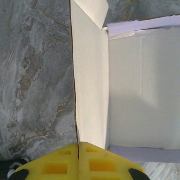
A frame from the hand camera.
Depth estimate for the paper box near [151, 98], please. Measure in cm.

26.7 centimetres.

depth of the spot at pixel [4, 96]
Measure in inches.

14.0 inches.

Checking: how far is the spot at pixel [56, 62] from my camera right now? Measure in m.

0.302 metres.

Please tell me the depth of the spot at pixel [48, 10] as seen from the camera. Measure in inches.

11.1 inches.

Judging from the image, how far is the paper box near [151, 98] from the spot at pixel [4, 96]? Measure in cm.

30.7 centimetres.

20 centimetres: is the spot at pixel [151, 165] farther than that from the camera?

Yes.

